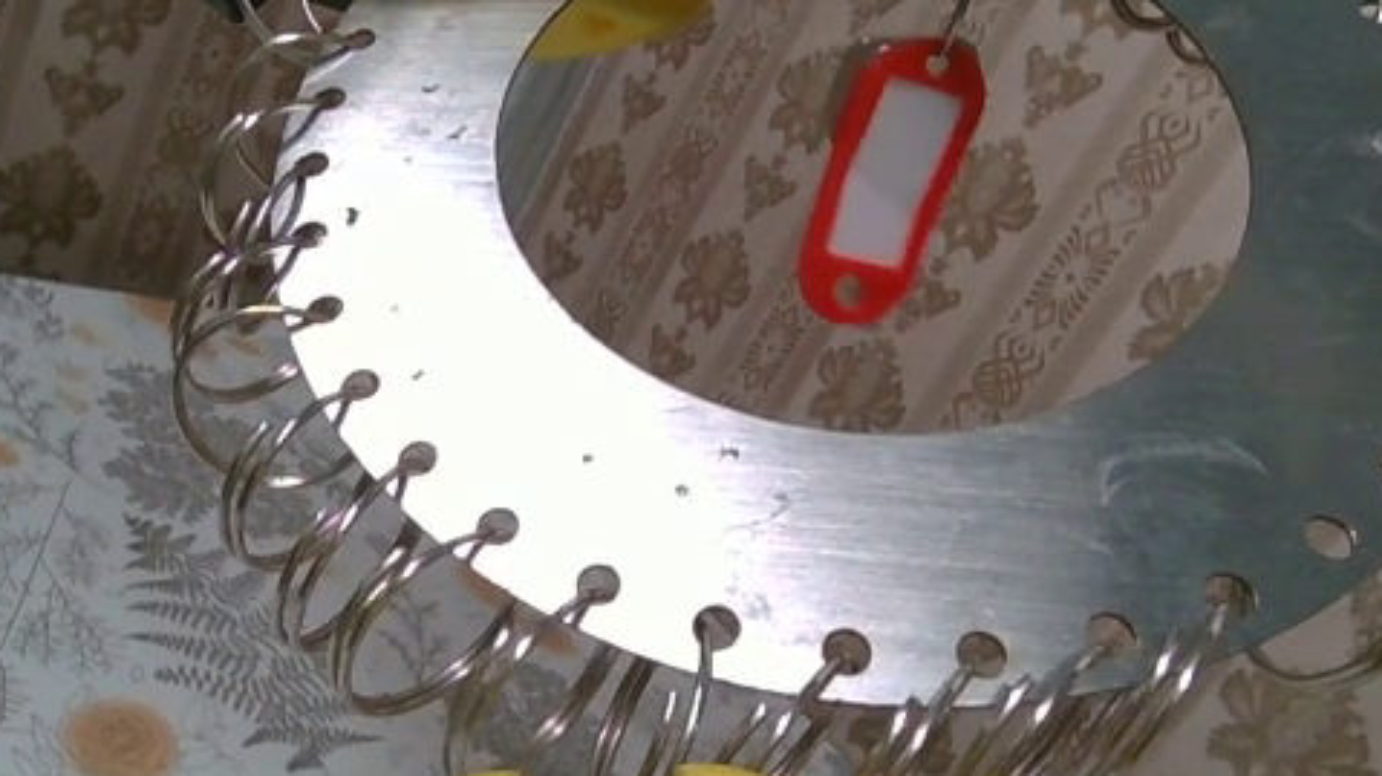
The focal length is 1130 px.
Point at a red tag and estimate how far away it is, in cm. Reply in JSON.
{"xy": [913, 105], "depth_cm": 16.7}
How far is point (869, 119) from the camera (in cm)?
17.0
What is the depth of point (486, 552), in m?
0.10
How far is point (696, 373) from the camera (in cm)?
77.6
